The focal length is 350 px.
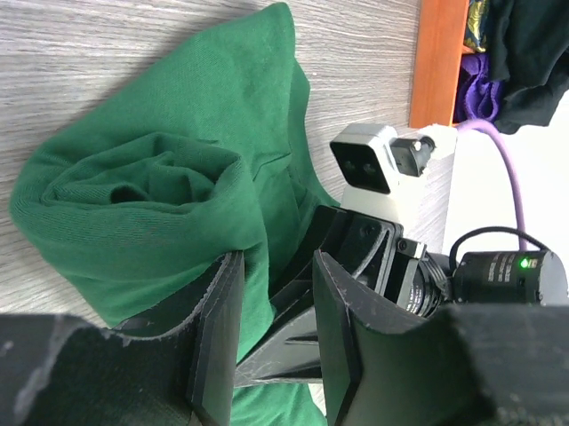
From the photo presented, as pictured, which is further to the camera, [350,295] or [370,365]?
[350,295]

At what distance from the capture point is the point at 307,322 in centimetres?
19.5

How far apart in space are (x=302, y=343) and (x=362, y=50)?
10.04 inches

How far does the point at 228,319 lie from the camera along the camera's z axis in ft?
0.354

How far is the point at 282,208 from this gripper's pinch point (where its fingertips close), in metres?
0.103

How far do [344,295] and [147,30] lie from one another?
6.05 inches

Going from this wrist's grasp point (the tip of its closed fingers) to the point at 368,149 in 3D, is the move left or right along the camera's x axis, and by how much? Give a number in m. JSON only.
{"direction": "right", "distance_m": 0.053}

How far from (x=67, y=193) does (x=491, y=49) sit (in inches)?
17.86

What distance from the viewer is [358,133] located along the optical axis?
0.219 meters

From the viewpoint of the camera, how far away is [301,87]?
251 millimetres

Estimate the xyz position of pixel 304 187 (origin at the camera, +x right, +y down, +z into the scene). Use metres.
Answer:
(0.015, -0.021, 0.268)

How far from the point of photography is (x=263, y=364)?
0.185 m

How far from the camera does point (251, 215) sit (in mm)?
152

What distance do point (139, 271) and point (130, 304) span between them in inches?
1.05

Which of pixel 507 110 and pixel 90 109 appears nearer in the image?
pixel 90 109

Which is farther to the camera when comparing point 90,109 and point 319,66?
point 319,66

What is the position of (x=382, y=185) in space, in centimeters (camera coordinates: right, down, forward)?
(6.2, -1.9, 22.1)

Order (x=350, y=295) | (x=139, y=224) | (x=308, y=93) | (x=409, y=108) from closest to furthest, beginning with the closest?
1. (x=350, y=295)
2. (x=139, y=224)
3. (x=308, y=93)
4. (x=409, y=108)

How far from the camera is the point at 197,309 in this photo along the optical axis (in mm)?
85

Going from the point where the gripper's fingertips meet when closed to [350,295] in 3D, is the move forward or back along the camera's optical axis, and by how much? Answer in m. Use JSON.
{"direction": "back", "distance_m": 0.056}

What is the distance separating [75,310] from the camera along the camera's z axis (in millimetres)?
164

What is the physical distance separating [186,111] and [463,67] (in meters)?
0.356

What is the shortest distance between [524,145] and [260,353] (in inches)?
23.25

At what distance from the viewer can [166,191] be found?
0.150m

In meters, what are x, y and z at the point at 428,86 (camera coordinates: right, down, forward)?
(0.162, -0.146, 0.394)

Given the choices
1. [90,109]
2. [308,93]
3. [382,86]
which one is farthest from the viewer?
[382,86]

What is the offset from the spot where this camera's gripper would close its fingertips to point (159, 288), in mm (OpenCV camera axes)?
(-49, 13, -4)
